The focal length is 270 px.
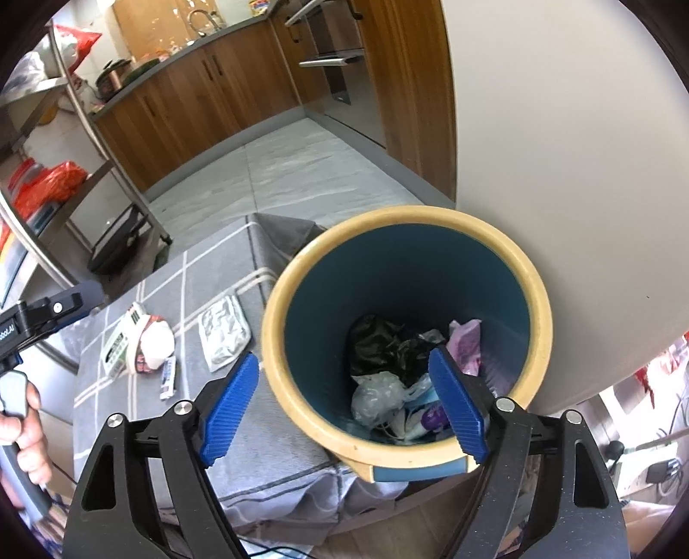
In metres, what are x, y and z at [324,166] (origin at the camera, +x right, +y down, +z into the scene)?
(-0.082, -0.449, 0.942)

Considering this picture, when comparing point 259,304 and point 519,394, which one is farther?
point 259,304

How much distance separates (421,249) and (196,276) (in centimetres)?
32.8

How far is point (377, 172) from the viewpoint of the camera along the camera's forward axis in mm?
824

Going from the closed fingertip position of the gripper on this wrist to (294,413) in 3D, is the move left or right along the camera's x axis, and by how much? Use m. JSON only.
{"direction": "left", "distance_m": 0.039}

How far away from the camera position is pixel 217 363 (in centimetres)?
26.0

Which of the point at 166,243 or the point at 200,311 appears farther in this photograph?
the point at 166,243

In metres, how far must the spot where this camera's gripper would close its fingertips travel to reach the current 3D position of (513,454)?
0.092

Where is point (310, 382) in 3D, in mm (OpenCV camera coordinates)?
(-35, 98, 248)

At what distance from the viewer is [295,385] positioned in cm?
20.4

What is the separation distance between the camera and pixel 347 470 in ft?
0.606

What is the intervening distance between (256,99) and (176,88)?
1.660ft

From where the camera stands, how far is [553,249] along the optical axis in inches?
7.61

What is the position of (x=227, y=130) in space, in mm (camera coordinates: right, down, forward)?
(-718, -941, 1303)

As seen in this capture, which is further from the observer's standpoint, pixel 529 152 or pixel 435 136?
pixel 435 136

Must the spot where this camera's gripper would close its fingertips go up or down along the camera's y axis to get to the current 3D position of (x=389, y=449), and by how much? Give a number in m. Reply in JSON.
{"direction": "down", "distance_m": 0.074}

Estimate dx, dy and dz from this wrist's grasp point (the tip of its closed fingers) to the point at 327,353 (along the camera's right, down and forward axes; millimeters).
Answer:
(-24, 52, 202)

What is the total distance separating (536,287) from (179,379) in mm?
390

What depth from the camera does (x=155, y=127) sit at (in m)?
1.065

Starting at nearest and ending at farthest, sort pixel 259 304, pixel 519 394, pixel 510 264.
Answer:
pixel 519 394, pixel 510 264, pixel 259 304

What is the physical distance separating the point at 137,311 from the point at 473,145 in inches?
20.85

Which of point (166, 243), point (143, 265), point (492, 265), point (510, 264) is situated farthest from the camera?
point (166, 243)

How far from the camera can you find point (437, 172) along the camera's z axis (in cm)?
51.1

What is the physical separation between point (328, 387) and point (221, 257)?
0.244 metres

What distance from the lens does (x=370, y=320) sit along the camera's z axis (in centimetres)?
36.5

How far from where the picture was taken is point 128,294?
402mm

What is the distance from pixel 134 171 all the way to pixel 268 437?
1.833m
